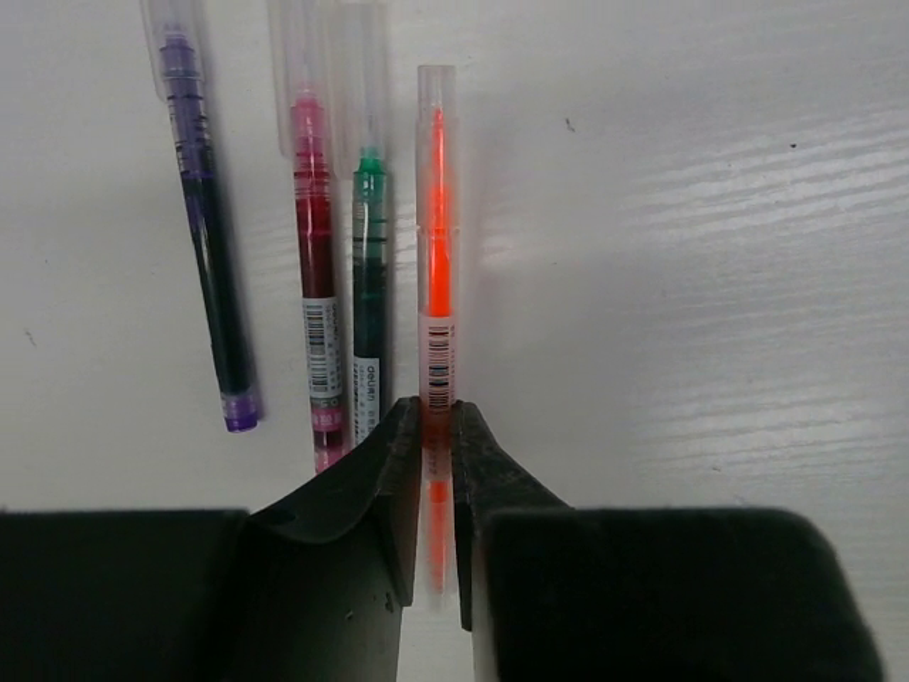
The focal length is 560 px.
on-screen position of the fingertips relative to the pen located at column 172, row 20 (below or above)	Below.
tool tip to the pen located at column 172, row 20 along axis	8 centimetres.
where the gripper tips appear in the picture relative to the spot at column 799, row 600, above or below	Above.
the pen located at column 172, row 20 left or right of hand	Left.
